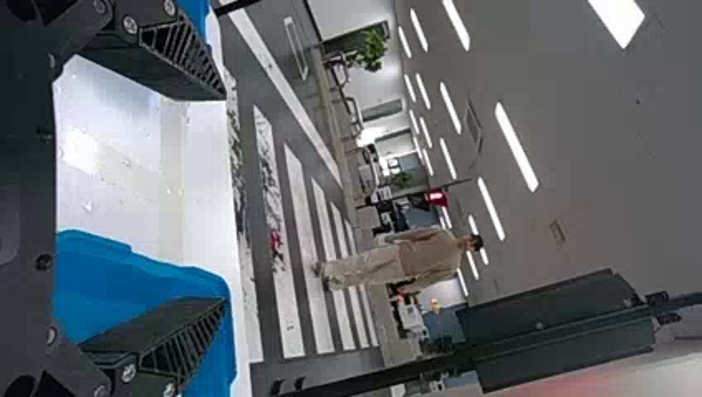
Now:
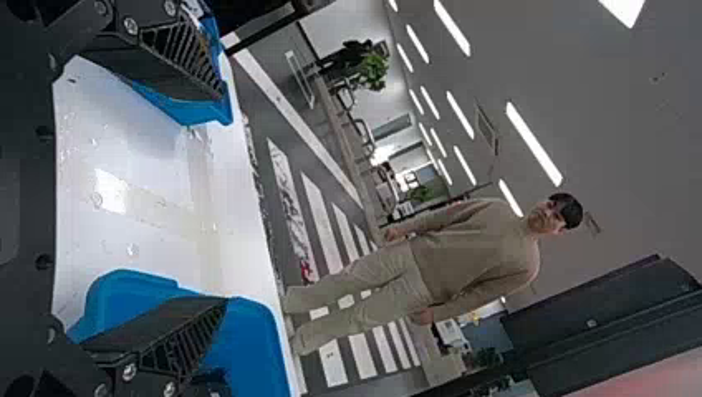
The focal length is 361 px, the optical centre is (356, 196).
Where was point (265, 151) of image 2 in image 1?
[250, 116]
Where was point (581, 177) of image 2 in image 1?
[557, 187]
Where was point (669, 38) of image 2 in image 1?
[657, 64]
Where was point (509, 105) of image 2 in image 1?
[498, 105]
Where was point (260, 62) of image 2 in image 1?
[257, 27]
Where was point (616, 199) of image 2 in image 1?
[584, 211]
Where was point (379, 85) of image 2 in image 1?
[376, 65]
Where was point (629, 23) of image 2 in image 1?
[623, 44]
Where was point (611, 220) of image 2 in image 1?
[577, 231]
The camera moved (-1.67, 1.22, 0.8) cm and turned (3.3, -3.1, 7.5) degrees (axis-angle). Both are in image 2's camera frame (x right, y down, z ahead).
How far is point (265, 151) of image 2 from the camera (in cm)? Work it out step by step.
In image 1: (250, 116)
Lens distortion: small
With the camera's turn undone = (250, 116) rotated by (-3.3, 3.1, -7.5) degrees = (264, 151)
Parallax in x = 264 − 265 = -1 px, too small to triangulate
Depth by eye ≈ 326.6 cm
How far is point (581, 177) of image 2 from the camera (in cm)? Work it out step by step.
In image 1: (557, 187)
Lens distortion: small
With the camera's turn undone = (557, 187) rotated by (-3.3, 3.1, -7.5) degrees = (581, 180)
Parallax in y = 180 − 177 = 3 px, too small to triangulate
Depth by eye ≈ 372.5 cm
